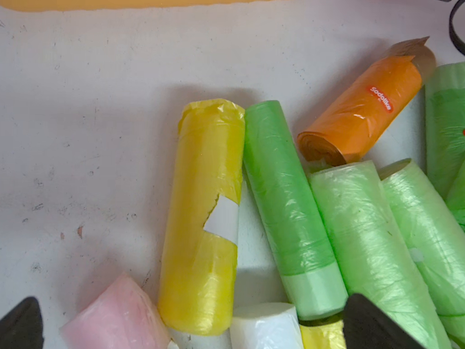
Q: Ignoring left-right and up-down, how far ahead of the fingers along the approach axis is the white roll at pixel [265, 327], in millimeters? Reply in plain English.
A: The along-axis distance from the fingertips to the white roll at pixel [265, 327] works out to 58 mm.
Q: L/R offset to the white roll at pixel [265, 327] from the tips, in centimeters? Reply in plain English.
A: With respect to the gripper tips, the lateral displacement of the white roll at pixel [265, 327] is 4.7 cm right.
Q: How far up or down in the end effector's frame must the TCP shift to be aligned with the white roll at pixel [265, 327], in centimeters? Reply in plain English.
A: The gripper's vertical error to the white roll at pixel [265, 327], expressed in its own frame, is 9.3 cm down.
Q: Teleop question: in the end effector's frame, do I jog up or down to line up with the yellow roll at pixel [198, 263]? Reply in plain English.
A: In the gripper's own frame, pointing straight at the yellow roll at pixel [198, 263] requires the gripper to move down.
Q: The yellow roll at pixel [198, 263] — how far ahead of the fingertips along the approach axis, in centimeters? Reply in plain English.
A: The along-axis distance from the fingertips to the yellow roll at pixel [198, 263] works out to 7.5 cm.
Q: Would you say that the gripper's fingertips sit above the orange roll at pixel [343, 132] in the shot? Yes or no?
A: No.
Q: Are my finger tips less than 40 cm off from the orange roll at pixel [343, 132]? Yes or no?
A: yes
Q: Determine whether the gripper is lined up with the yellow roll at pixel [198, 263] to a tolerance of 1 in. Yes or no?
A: no
